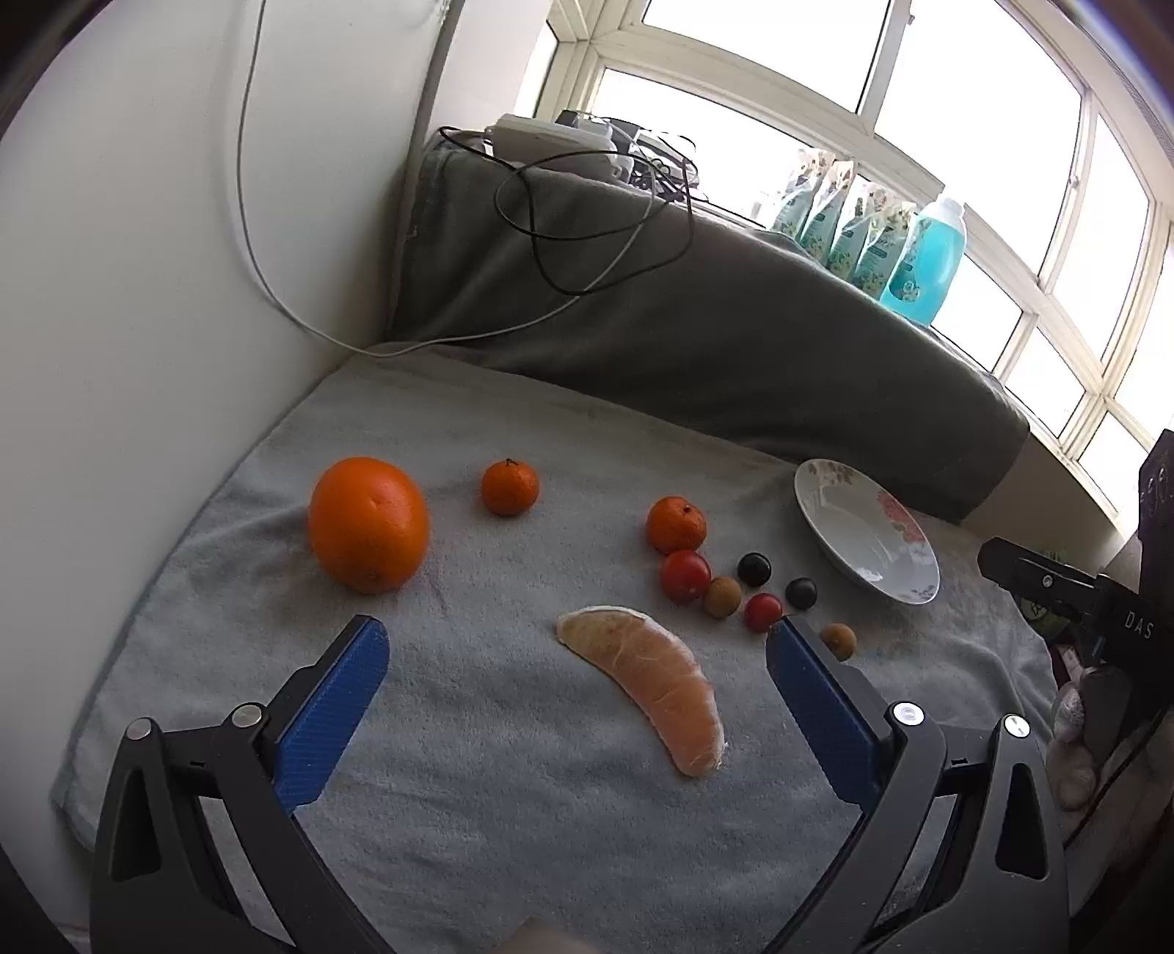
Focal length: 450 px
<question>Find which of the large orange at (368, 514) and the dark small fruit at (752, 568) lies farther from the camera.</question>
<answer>The dark small fruit.</answer>
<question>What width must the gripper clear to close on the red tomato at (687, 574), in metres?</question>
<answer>Around 0.030 m.</answer>
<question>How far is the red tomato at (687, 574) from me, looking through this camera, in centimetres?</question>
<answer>Around 25.7 cm.</answer>
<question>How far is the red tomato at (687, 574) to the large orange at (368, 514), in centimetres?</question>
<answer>Around 17.7 cm.</answer>
